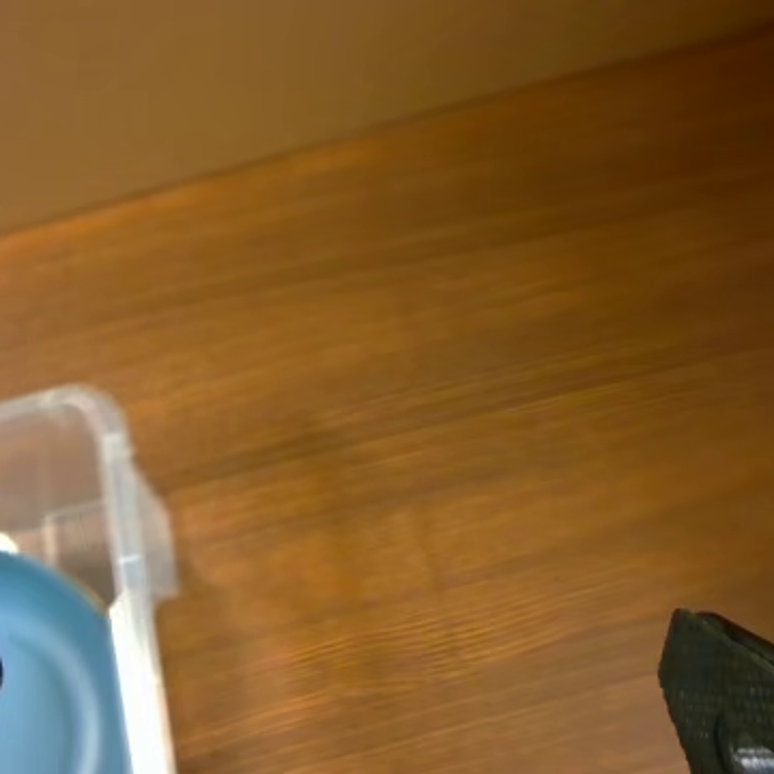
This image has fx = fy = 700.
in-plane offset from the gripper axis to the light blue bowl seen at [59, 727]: left by 6.1 inches, then down by 9.8 inches
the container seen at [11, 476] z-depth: 14.4 inches
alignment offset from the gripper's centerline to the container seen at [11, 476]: left by 7.0 inches, then down by 4.9 inches
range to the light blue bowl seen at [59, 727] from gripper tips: 13.6 inches
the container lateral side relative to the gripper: left
